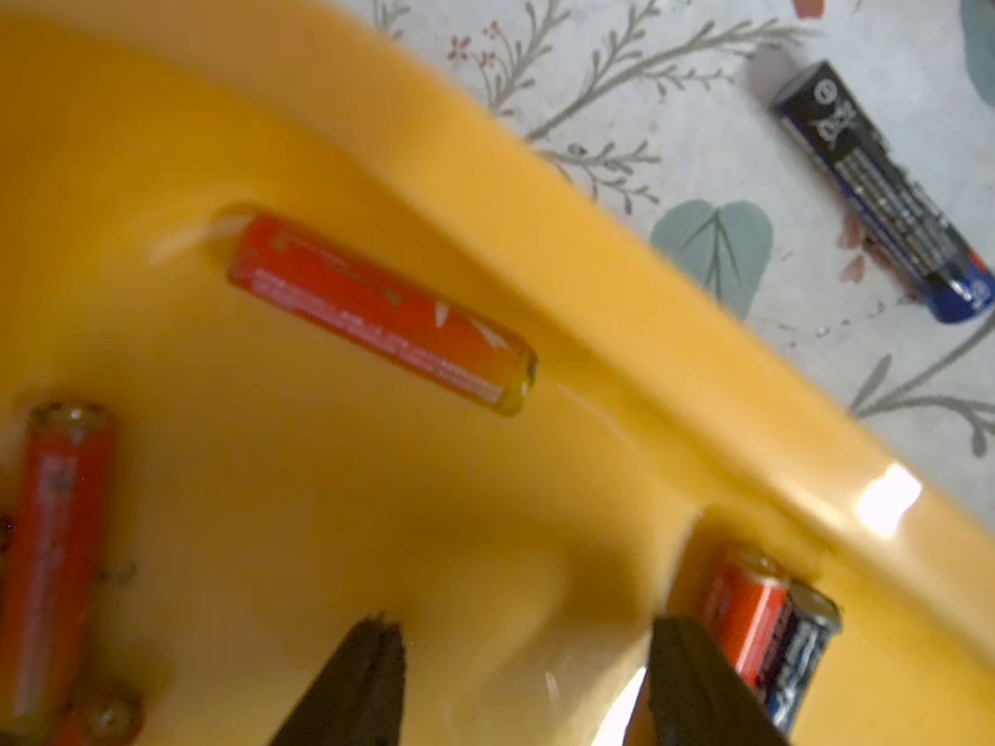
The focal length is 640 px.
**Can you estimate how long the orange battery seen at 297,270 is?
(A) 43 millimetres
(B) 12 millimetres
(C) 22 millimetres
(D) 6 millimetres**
(A) 43 millimetres

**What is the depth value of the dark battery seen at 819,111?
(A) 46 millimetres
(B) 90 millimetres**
(B) 90 millimetres

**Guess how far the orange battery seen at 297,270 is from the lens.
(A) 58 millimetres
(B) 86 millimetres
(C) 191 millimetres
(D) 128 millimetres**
(B) 86 millimetres

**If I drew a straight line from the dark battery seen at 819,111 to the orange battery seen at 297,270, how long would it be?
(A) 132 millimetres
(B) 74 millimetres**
(B) 74 millimetres

